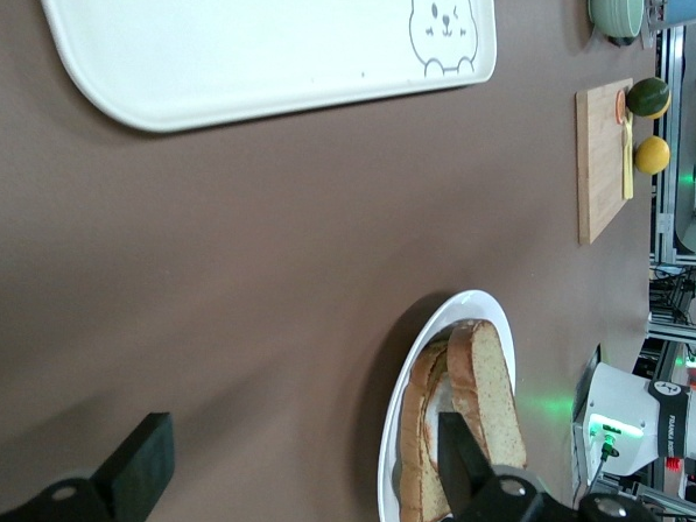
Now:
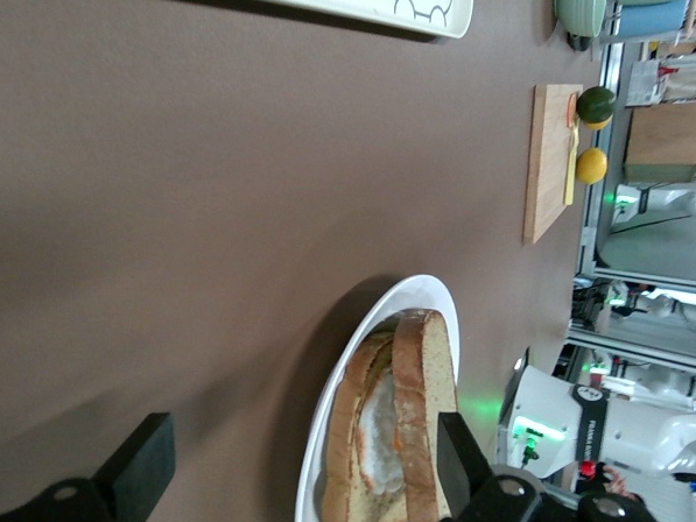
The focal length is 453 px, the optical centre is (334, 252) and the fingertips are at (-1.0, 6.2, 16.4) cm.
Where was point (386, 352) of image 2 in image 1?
[444, 358]
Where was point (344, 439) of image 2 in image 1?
[414, 432]
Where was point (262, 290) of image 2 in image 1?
[337, 316]
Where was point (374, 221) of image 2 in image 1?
[425, 249]
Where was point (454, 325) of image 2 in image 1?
[505, 331]
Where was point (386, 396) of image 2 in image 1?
[446, 395]
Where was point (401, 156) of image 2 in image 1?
[444, 190]
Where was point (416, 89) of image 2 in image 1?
[452, 131]
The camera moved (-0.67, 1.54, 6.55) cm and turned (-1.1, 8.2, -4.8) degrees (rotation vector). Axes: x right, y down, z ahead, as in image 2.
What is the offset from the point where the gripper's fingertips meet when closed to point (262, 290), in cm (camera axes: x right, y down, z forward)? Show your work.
Match in image 1: (337, 316)
Lens distortion: small
Corrected for the turn = (337, 316) rotated by (1.1, -8.2, 4.8) degrees = (267, 305)
Parallax in y = 305 - 290 = 15 px
Pixels from centre = 305 - 252 = 53 px
Depth = (focal length * move down - pixels from centre * move ahead) / parallax = (453 * 1.54 - 53 * 6.55) / 15 = (697.62 - 347.15) / 15 = 350.47 / 15 = 23.4 cm
Right of the camera = (x - centre x) * depth / focal length = (262 - 334) * 23.4 / 453 = -3.7 cm
Down from the camera = (y - centre y) * depth / focal length = (290 - 252) * 23.4 / 453 = 2.0 cm
Offset = (right, down, depth) - fingertips = (-3.7, 2.0, 23.4) - (-1.0, 6.2, 16.4) = (-2.7, -4.2, 7.0) cm
Between the fingers? no
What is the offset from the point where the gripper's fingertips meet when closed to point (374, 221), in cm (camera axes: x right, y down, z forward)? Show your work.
Match in image 1: (425, 249)
Lens distortion: small
Corrected for the turn = (425, 249) rotated by (1.1, -8.2, 4.8) degrees = (359, 245)
Parallax in y = 245 - 221 = 24 px
Pixels from centre = 245 - 252 = -7 px
Depth = (focal length * move down - pixels from centre * move ahead) / parallax = (453 * 1.54 - (-7) * 6.55) / 24 = (697.62 - (-45.85)) / 24 = 743.47 / 24 = 31.0 cm
Right of the camera = (x - centre x) * depth / focal length = (374 - 334) * 31.0 / 453 = 2.7 cm
Down from the camera = (y - centre y) * depth / focal length = (221 - 252) * 31.0 / 453 = -2.1 cm
Offset = (right, down, depth) - fingertips = (2.7, -2.1, 31.0) - (-1.0, 6.2, 16.4) = (3.7, -8.3, 14.6) cm
Between the fingers? no
